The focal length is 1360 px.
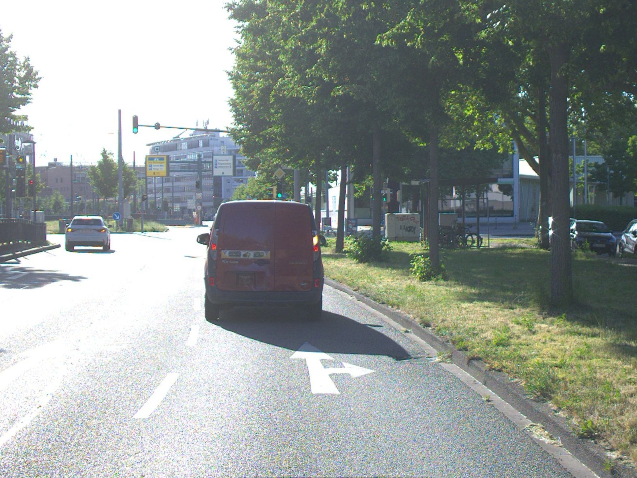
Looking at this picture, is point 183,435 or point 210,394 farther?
point 210,394

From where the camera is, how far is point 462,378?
1413 cm

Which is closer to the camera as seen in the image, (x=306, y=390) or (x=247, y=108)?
(x=306, y=390)

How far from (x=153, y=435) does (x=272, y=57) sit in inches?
1519

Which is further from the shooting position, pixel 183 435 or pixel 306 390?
pixel 306 390

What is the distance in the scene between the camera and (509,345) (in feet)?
48.2

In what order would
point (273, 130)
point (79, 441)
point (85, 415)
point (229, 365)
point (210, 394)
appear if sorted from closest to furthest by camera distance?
1. point (79, 441)
2. point (85, 415)
3. point (210, 394)
4. point (229, 365)
5. point (273, 130)

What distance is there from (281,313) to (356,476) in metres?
11.5

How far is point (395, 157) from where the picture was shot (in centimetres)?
4756

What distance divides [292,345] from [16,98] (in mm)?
31961

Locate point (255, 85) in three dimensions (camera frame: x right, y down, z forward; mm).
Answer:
(-2581, -6300, 56219)

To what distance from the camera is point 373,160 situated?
46.6 meters

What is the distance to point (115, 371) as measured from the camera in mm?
14065

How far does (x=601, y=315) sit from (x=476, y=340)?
3651mm

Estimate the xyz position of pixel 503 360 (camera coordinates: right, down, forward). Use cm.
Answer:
(185, 121, 1365)

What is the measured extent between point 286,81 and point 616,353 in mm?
34279

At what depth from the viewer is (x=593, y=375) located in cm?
1228

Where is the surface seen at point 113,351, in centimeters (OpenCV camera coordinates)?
(-242, 132, 1612)

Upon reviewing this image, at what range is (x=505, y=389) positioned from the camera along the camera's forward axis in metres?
12.3

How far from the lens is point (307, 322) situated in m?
21.0

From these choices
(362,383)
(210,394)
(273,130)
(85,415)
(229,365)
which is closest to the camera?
(85,415)

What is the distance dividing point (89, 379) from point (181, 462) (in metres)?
4.53

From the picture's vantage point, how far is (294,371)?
14.5 metres
